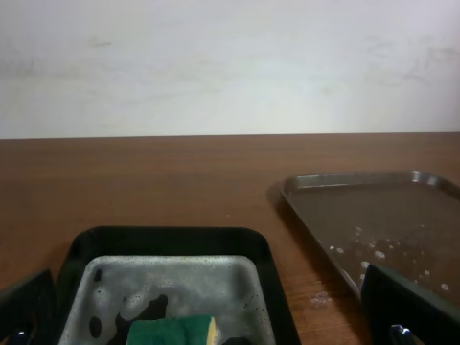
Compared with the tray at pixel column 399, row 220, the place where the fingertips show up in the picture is lower.
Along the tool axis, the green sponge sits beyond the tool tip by 3.4 in.
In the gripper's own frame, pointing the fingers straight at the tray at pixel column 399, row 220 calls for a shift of 10.2 in to the right and 6.9 in down.
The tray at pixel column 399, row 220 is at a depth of 16.8 in.
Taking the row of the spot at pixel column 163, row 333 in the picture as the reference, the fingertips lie above it.
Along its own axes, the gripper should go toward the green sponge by 0.7 in to the left and 5.4 in down.
